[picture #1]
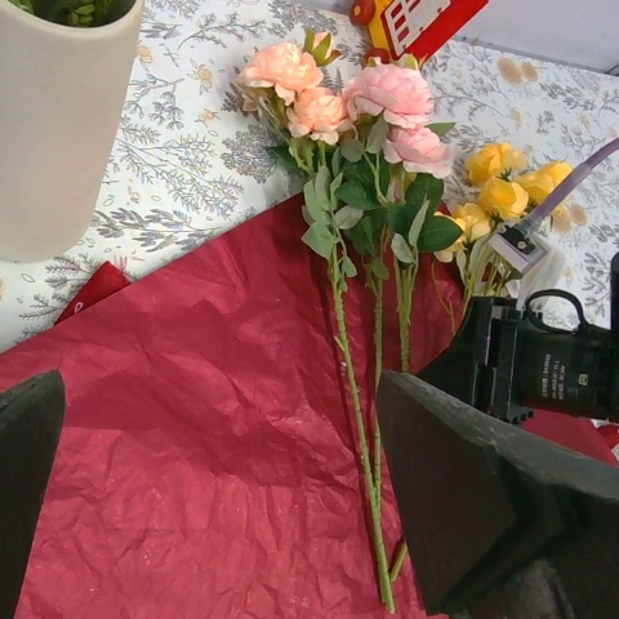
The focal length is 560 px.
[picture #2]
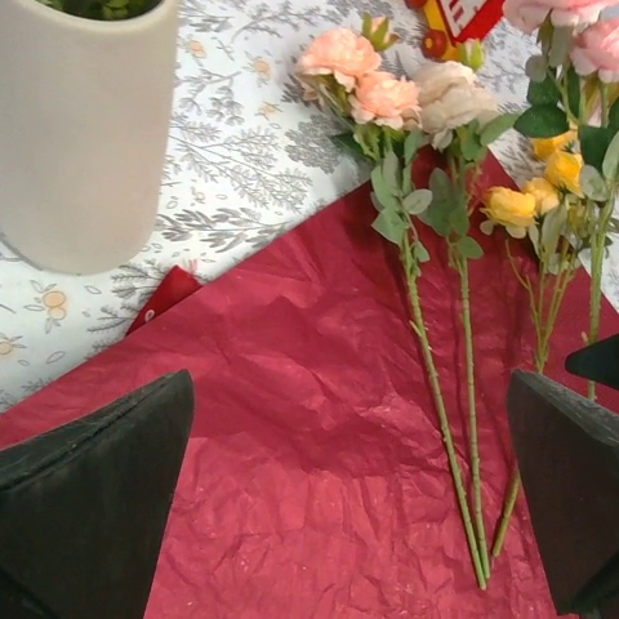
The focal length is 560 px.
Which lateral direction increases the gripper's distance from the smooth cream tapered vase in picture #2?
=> right
